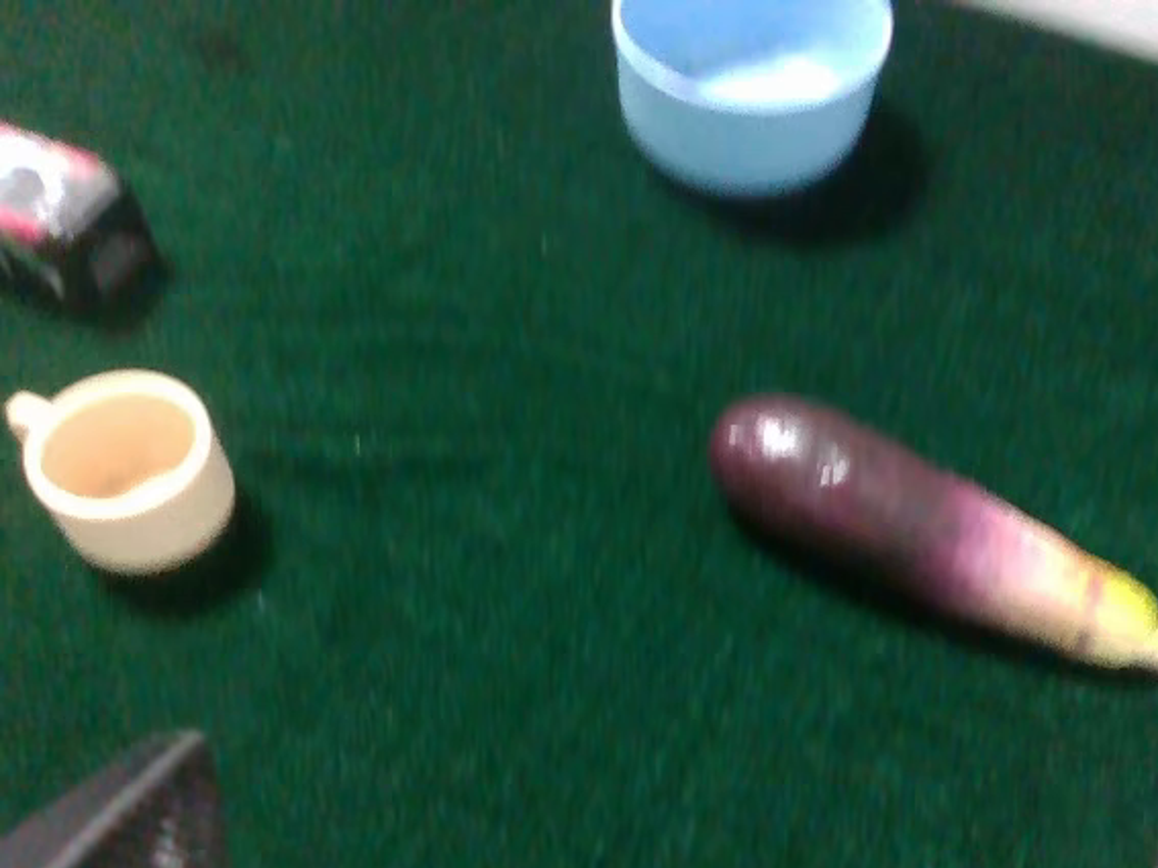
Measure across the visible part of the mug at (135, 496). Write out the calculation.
True span ~ 6.7 cm
Edge pixels: (95, 376), (160, 570)
Span in the image = sqrt((160 - 95)**2 + (570 - 376)**2) = 205 px
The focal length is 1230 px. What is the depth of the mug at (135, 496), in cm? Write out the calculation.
Depth = focal length * true span / span in the image = 1230 * 6.7 / 205 = 40.2 cm
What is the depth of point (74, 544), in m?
0.403
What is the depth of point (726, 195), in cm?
52.8
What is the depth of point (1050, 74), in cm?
58.1
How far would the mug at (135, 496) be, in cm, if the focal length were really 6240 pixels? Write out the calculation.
Depth = focal length * true span / span in the image = 6240 * 6.7 / 205 = 203.9 cm
